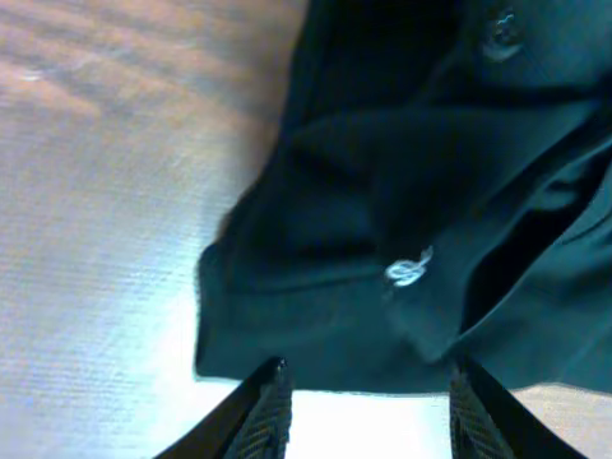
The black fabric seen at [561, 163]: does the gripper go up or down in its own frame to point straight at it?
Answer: Up.
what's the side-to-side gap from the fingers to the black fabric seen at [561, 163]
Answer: 7.0 cm right.
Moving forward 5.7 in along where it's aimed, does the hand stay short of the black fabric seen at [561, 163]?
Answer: Nope.
